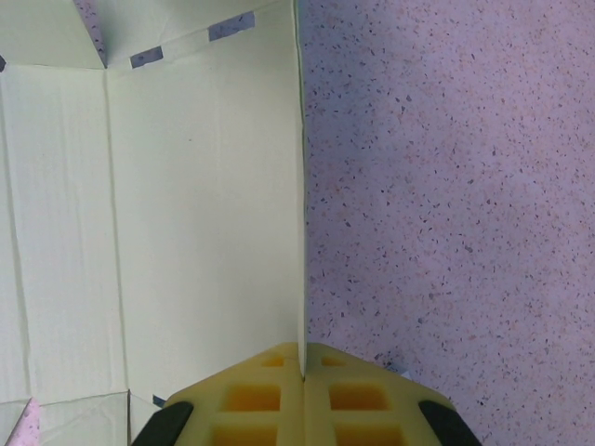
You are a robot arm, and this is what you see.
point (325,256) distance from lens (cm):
21.1
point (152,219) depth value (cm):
14.6
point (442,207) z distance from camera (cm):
24.2
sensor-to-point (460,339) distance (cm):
23.9
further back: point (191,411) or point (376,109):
point (376,109)
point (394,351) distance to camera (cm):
22.2
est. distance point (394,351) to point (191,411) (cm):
18.4
